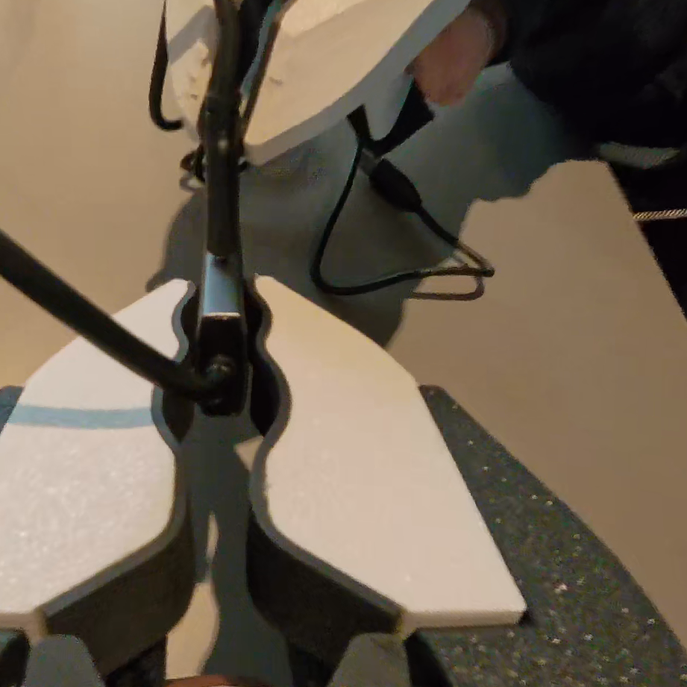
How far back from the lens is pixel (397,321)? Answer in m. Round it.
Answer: 0.24 meters
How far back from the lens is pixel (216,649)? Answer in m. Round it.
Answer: 0.16 meters
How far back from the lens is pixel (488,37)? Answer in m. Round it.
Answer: 0.14 meters
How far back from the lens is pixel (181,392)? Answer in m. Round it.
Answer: 0.08 meters
